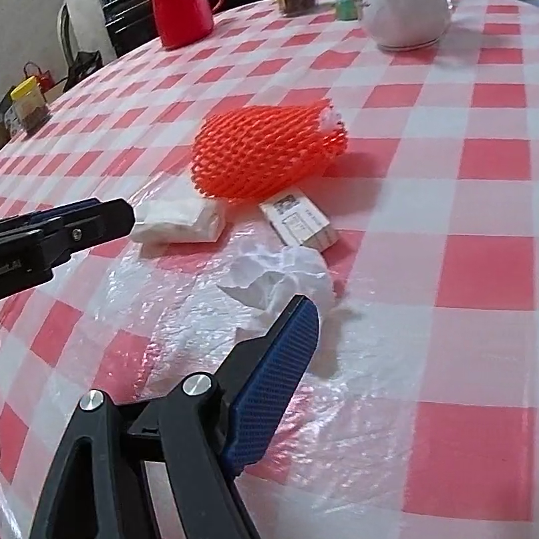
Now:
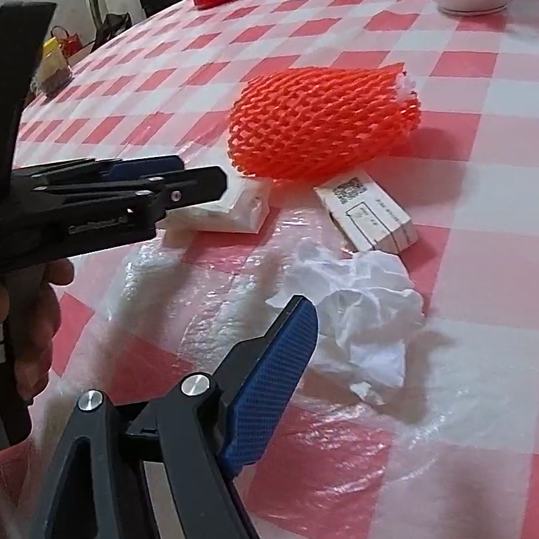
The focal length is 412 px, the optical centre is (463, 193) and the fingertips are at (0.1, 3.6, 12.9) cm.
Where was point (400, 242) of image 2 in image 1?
[323, 242]
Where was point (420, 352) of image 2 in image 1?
[334, 324]
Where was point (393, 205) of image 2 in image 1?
[318, 213]
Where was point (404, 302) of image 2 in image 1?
[319, 282]
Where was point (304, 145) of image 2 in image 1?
[250, 169]
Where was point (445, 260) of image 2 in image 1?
[359, 255]
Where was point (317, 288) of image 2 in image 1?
[254, 272]
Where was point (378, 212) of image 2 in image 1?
[306, 219]
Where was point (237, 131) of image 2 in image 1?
[198, 160]
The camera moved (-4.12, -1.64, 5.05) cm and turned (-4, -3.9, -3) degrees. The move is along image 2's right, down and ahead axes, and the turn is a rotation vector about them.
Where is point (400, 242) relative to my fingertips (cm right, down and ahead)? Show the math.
Match in image 1: (323, 242)
Lens distortion: too large to triangulate
Depth ~ 21.1 cm
Right of the camera = (x - centre x) * depth / focal length = (400 - 463) * 21.1 / 412 = -3.2 cm
Down from the camera = (y - centre y) * depth / focal length = (242 - 193) * 21.1 / 412 = 2.5 cm
From the fingertips = (right, down, depth) - fingertips = (-3.2, 2.5, 21.1) - (0.1, 3.6, 12.9) = (-3.3, -1.1, 8.2) cm
Between the fingers? no
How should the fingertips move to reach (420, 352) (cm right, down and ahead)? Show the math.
Match in image 1: (334, 324)
Lens distortion: large, but it has little effect on this depth
With the camera's turn undone = (334, 324) rotated by (4, 3.9, 3) degrees = (361, 285)
Shift in y = 285 - 352 = -67 px
Pixels from centre = 285 - 193 = 92 px
Depth = (focal length * move down - pixels from centre * move ahead) / shift = (412 * (-1.64) - 92 * 5.05) / (-67) = (-675.68 - 464.6) / (-67) = -1140.28 / (-67) = 17.0 cm
Right of the camera ~ -1.9 cm
Down from the camera ~ 7.0 cm
From the fingertips = (right, down, depth) - fingertips = (-1.9, 7.0, 17.0) - (0.1, 3.6, 12.9) = (-2.0, 3.4, 4.1) cm
Between the fingers? no
